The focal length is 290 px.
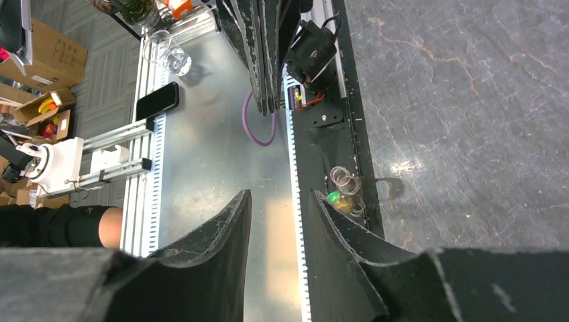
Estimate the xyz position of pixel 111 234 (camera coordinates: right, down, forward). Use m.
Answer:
(-0.496, 0.210, 0.827)

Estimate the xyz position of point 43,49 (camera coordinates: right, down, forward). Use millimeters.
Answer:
(-1908, -891, 2283)

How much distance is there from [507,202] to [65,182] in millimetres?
997

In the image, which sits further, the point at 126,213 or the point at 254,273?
the point at 126,213

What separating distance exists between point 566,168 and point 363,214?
0.286m

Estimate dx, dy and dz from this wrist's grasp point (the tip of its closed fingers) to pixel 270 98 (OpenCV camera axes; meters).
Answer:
(-0.004, -0.049, -0.004)

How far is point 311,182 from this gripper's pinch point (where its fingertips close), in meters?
0.399

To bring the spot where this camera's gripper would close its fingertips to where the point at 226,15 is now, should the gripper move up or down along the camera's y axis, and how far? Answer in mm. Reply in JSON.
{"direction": "up", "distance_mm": 107}

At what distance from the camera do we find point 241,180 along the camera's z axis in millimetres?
612

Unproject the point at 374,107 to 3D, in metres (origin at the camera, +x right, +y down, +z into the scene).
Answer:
(0.169, -0.100, 0.535)

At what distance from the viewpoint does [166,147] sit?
729mm

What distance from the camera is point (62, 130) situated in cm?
230.9

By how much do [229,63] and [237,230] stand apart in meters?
0.684

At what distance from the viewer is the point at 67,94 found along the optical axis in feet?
7.972

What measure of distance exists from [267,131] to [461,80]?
1.208ft

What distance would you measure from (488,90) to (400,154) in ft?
0.559

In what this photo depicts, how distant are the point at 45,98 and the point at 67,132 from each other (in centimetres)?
36.6

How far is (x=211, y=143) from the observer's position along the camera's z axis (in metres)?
0.672

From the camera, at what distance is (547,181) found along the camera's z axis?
404mm

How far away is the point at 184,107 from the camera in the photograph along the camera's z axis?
738 mm

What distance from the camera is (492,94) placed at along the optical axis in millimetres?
460

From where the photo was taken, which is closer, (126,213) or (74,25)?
(126,213)

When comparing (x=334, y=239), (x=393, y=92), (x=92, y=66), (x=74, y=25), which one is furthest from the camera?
(x=74, y=25)

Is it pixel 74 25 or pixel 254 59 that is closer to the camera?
pixel 254 59

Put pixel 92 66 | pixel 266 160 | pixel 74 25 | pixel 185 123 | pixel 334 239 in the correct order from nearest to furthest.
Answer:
pixel 334 239 < pixel 266 160 < pixel 185 123 < pixel 92 66 < pixel 74 25

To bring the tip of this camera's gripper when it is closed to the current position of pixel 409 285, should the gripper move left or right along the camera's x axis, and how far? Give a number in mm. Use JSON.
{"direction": "right", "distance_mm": 19}

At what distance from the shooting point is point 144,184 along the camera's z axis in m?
0.726
